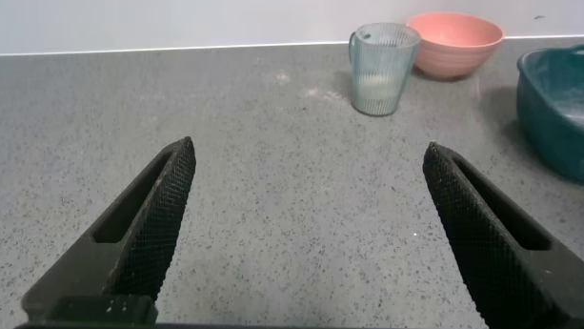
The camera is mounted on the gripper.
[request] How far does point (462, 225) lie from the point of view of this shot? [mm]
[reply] 96 mm
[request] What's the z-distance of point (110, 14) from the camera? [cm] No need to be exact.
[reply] 60 cm
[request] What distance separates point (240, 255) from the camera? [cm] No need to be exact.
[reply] 30 cm
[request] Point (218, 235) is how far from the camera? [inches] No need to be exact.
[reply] 12 in
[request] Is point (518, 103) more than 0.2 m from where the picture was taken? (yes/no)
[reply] yes
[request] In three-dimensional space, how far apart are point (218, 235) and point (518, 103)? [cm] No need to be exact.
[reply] 41 cm
